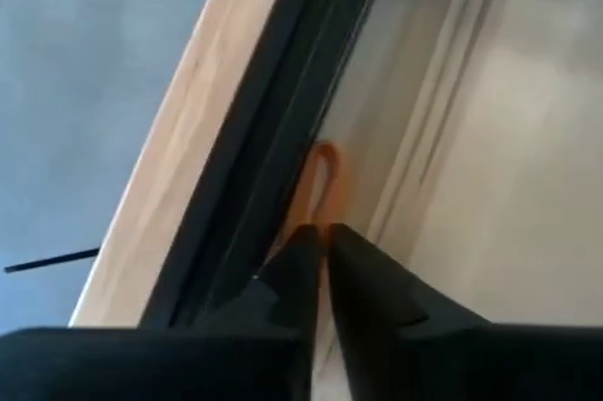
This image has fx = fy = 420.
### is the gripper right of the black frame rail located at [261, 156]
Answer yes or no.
Yes

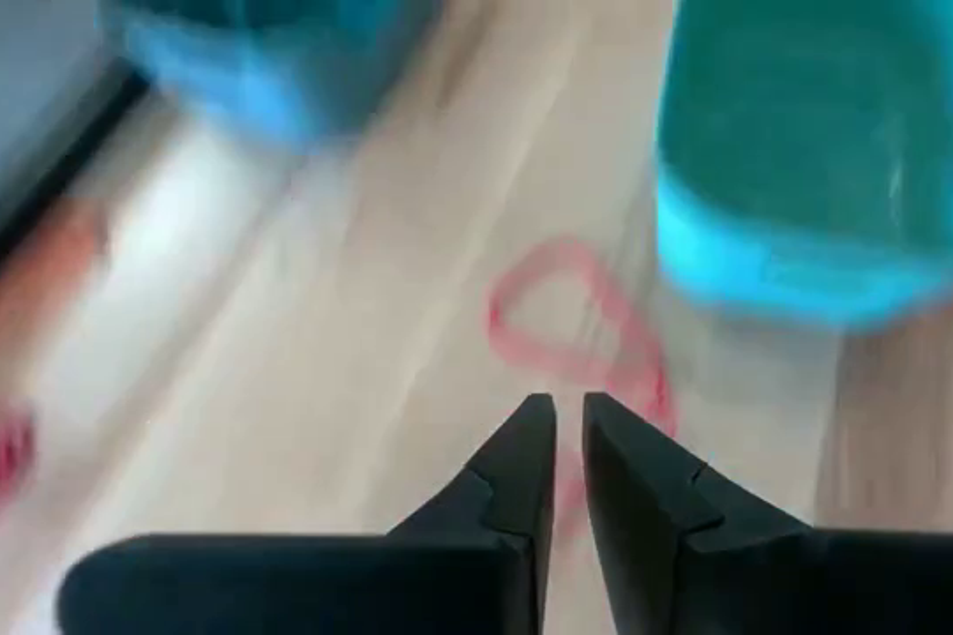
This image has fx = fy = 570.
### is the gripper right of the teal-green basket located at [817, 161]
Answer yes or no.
No

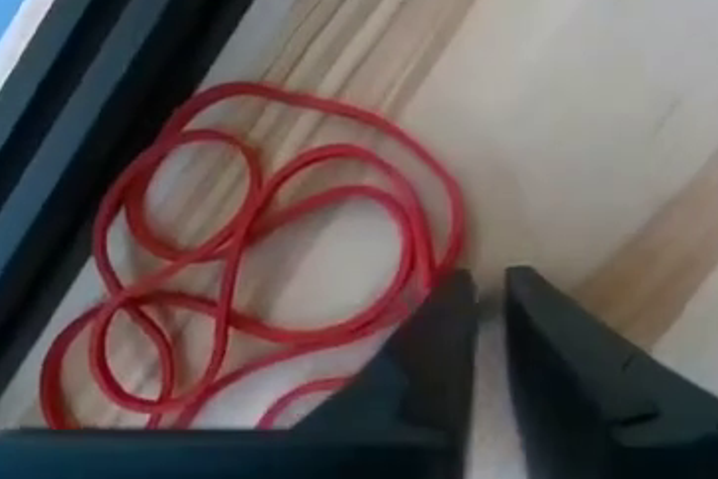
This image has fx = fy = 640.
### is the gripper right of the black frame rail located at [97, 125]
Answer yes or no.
Yes

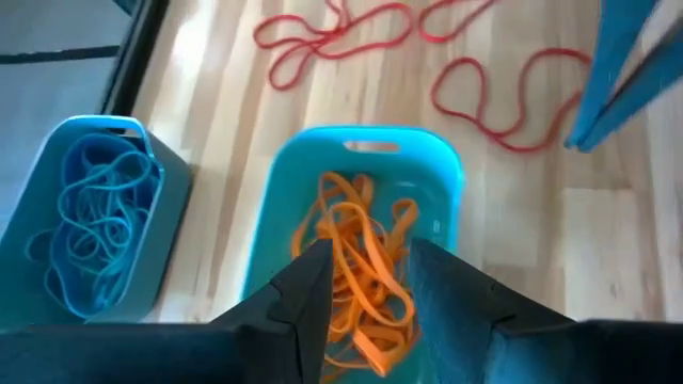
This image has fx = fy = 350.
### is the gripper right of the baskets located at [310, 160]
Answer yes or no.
Yes

